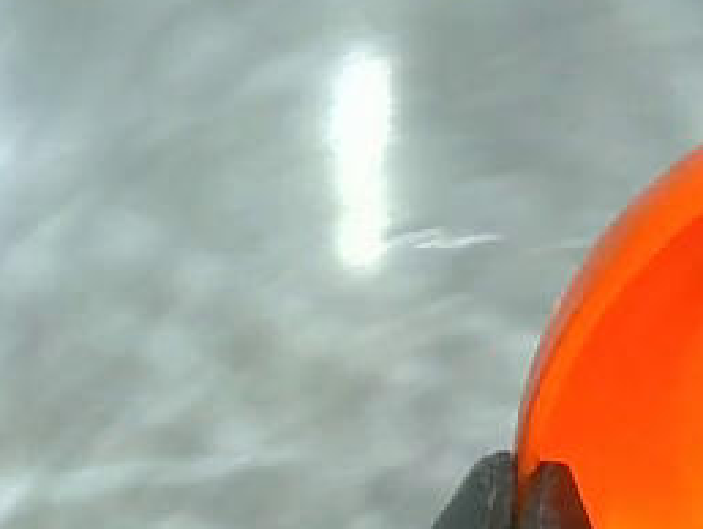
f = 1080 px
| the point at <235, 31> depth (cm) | 38.2 |
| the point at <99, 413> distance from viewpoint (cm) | 36.2 |
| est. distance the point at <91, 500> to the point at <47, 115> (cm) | 12.3 |
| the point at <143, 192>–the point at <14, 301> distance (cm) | 5.2 |
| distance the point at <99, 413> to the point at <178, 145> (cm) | 9.1 |
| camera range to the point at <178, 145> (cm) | 37.5 |
